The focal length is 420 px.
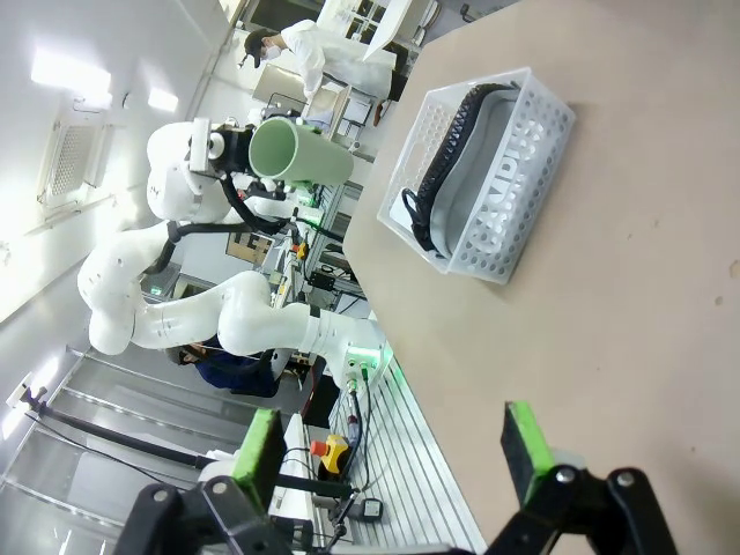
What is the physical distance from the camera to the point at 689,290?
0.693 feet

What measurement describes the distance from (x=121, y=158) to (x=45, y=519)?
2945mm

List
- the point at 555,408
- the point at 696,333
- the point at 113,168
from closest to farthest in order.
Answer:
1. the point at 696,333
2. the point at 555,408
3. the point at 113,168

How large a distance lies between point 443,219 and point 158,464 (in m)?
3.297

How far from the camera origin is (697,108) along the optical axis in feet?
0.726

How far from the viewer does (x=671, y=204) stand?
23.9 centimetres

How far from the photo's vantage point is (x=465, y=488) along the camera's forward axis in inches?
14.17

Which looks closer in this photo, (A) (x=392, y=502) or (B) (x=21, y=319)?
(A) (x=392, y=502)

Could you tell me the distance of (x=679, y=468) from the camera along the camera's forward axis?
179 millimetres

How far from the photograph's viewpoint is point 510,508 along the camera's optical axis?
297 millimetres

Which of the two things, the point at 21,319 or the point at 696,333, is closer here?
the point at 696,333

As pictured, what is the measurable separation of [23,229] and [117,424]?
188.6cm

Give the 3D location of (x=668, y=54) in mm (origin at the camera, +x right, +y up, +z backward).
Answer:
(257, 198, -251)

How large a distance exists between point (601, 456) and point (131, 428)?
3666 millimetres

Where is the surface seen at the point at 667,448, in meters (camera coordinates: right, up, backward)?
(0.180, -0.098, -0.192)

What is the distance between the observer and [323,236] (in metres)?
2.143

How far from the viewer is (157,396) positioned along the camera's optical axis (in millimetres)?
3326

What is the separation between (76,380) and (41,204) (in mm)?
1826

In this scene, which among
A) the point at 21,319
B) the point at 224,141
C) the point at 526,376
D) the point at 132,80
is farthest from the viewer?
the point at 132,80

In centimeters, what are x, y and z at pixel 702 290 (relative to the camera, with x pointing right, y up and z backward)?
(20.8, -0.3, -20.1)

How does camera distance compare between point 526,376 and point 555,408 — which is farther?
point 526,376

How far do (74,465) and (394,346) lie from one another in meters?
3.348

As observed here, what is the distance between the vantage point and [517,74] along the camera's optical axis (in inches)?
13.76
